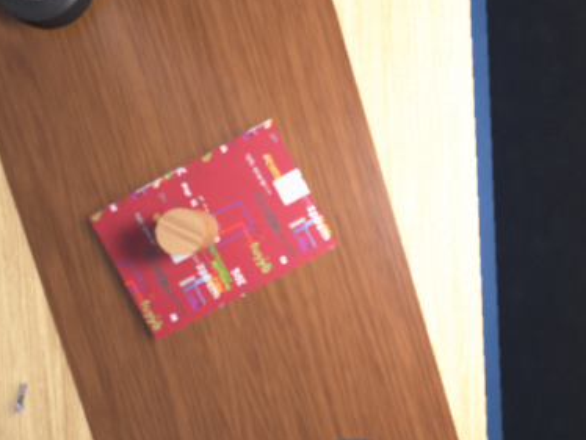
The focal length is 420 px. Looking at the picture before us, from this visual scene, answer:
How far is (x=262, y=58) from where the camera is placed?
15.54 inches

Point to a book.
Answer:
(245, 215)

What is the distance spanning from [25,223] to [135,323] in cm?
13.6

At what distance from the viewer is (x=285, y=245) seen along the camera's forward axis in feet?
1.25

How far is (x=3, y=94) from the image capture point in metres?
0.41

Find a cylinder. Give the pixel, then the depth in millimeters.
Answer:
(187, 230), 338 millimeters

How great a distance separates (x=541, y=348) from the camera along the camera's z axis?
779 millimetres

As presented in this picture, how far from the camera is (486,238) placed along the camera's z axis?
0.98 m

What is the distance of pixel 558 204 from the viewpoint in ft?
2.32

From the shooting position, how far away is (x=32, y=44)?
40.8cm

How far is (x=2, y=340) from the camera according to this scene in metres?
0.41

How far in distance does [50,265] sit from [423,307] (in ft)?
1.15

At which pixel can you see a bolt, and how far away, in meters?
[21,404], 0.404 meters

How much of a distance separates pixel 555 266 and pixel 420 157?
505 millimetres

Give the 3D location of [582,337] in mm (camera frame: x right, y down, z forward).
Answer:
(470, 191, 651)

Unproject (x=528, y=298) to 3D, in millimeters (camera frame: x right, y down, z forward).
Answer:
(479, 159, 823)
